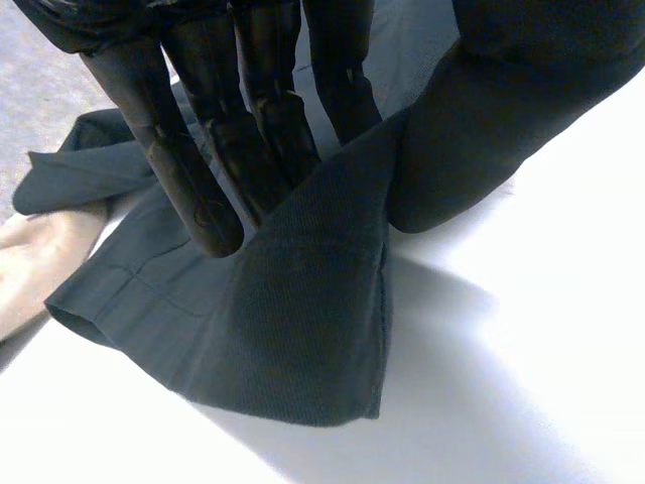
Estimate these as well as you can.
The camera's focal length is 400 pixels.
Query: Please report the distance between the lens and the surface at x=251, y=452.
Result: 0.160m
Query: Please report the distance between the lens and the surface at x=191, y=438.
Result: 0.173m
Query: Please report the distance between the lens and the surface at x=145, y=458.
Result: 0.174m
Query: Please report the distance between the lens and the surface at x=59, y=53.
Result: 0.579m
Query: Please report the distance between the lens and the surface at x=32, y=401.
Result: 0.234m
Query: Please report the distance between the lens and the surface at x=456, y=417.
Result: 0.141m
